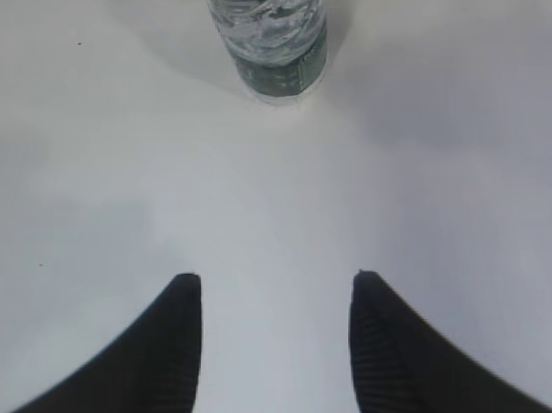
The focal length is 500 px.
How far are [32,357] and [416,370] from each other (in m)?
0.330

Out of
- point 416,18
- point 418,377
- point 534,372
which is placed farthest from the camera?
point 416,18

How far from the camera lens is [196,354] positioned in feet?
0.371

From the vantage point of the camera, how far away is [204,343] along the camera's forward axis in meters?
0.331

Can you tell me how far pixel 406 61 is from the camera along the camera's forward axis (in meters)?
0.337

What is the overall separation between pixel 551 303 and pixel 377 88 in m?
0.169

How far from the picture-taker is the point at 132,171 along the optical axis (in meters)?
0.351

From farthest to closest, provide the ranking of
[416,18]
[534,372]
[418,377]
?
1. [416,18]
2. [534,372]
3. [418,377]

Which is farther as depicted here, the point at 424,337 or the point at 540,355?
the point at 540,355

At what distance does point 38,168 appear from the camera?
0.359m

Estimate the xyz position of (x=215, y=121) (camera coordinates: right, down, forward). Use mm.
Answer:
(-42, -60, 348)

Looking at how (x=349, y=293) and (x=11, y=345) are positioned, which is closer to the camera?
(x=349, y=293)

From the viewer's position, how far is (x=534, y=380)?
30.5cm

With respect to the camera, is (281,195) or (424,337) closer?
(424,337)

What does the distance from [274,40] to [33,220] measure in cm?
22.4

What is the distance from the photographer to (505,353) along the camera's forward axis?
0.309 metres

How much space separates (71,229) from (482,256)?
0.272m

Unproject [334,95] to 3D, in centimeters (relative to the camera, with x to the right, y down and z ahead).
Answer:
(4.0, -7.6, 34.0)

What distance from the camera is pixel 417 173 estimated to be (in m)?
0.327

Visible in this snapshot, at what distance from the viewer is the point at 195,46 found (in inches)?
14.03

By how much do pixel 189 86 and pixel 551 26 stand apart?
24.4 cm

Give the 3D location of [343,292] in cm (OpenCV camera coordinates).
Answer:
(4.3, 5.4, 32.4)

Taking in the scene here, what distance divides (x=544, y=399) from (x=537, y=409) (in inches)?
10.83
